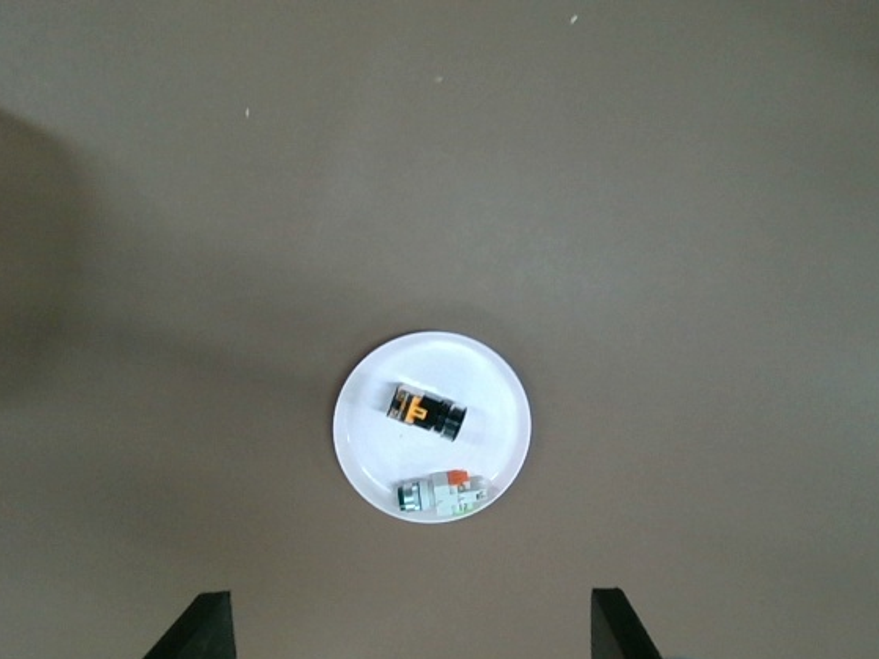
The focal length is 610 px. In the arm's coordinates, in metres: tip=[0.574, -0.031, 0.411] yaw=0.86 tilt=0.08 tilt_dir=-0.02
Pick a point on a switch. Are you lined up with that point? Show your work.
Switch: at (425, 411)
Spot straight below the gripper: (411, 364)
Gap right in the image: about 0.011 m
Gap up in the image: about -0.037 m
Image right, in the arm's axes = (cos(yaw), sin(yaw)) = (cos(0.86), sin(0.86)) = (0.652, 0.758)
Image up, in the arm's axes = (-sin(yaw), cos(yaw)) = (-0.758, 0.652)
Move = gap right * image right + gap up * image up = 0.011 * (0.652, 0.758) + (-0.037) * (-0.758, 0.652) = (0.035, -0.016) m
New position = tip + move = (0.574, -0.031) + (0.035, -0.016) = (0.609, -0.047) m
Distance to move = sqrt(0.035^2 + (-0.016)^2) = 0.038 m
Lined up (within 0.02 m)? 0.038 >= 0.02, so no
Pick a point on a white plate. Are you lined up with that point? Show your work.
White plate: at (497, 393)
Spot straight below the gripper: (411, 364)
Gap right in the image: about 0.081 m
Gap up in the image: about -0.030 m
Image right, in the arm's axes = (cos(yaw), sin(yaw)) = (cos(0.86), sin(0.86)) = (0.652, 0.758)
Image up, in the arm's axes = (-sin(yaw), cos(yaw)) = (-0.758, 0.652)
Move = gap right * image right + gap up * image up = 0.081 * (0.652, 0.758) + (-0.030) * (-0.758, 0.652) = (0.076, 0.042) m
New position = tip + move = (0.574, -0.031) + (0.076, 0.042) = (0.650, 0.011) m
Distance to move = sqrt(0.076^2 + 0.042^2) = 0.087 m
Lined up (within 0.02 m)? 0.087 >= 0.02, so no
